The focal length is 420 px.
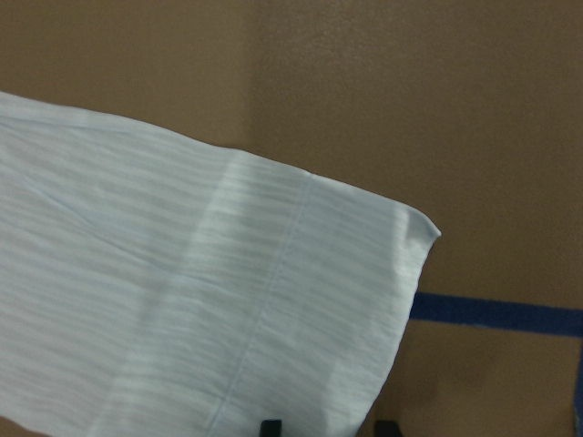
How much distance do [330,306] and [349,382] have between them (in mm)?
29

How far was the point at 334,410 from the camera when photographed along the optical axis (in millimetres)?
153

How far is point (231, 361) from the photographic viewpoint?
0.506 ft

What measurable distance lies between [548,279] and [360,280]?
66 mm

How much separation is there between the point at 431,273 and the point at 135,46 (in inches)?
5.28

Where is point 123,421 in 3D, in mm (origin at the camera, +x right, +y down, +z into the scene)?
(-63, 77, 157)

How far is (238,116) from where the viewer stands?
151 millimetres

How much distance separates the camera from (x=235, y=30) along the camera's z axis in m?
0.150

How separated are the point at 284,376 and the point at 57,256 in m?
0.095

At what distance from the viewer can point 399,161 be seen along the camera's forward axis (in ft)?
0.488

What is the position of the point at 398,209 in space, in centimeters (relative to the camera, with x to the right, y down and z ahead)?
(3.7, -0.3, 14.8)

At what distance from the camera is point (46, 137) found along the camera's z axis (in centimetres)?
15.5

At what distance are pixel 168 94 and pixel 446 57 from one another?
0.325 feet

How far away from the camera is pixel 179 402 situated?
0.511 ft

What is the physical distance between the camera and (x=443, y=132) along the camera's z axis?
0.147 meters

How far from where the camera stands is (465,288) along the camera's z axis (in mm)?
149

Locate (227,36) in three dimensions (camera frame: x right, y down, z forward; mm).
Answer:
(-23, -64, 150)

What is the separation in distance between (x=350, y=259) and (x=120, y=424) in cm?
10.6
